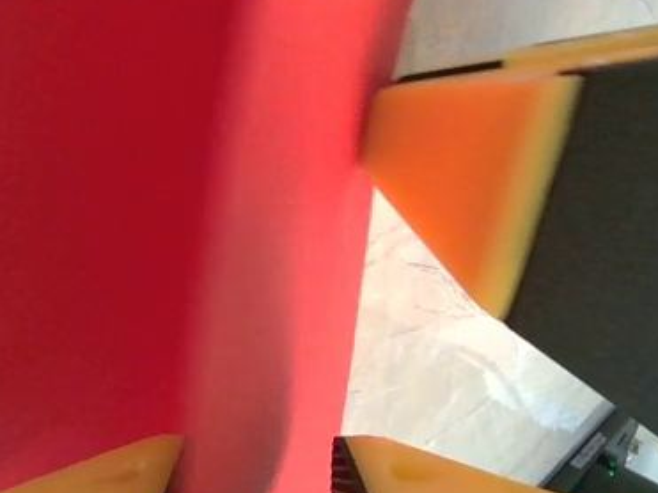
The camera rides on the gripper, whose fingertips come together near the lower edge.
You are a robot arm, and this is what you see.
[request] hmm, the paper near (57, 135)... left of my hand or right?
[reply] Left, that's it.
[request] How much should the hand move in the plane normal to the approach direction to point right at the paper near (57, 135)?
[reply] Move the gripper 2.4 cm to the left and 4.5 cm up.
